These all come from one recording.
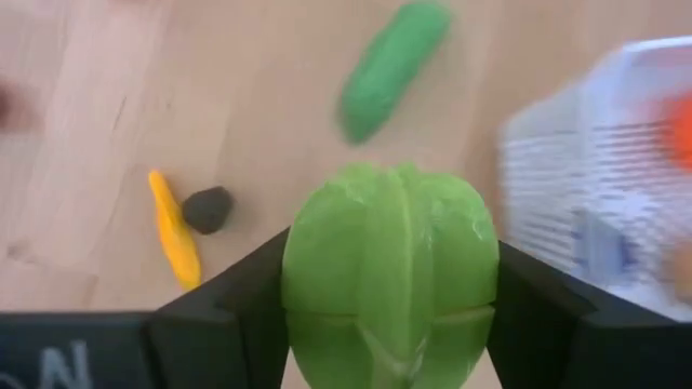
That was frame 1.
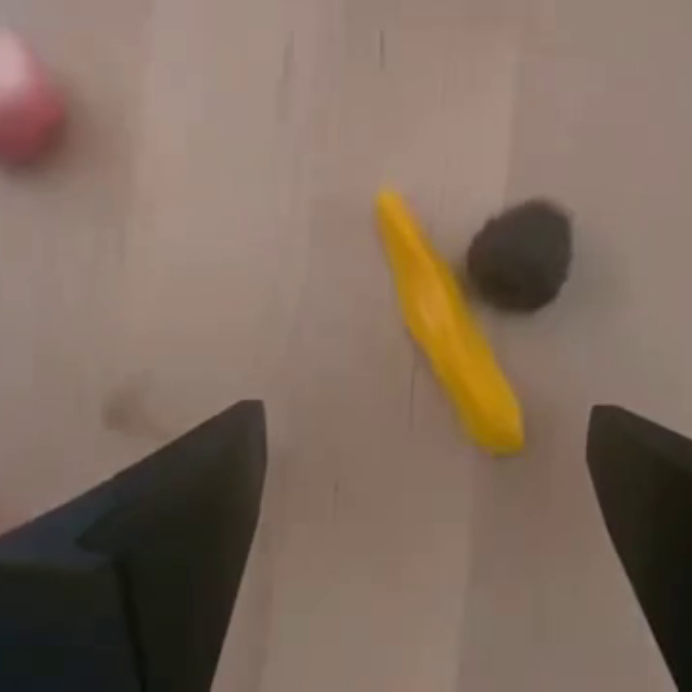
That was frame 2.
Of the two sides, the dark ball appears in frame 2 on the right.
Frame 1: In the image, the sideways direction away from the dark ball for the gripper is right.
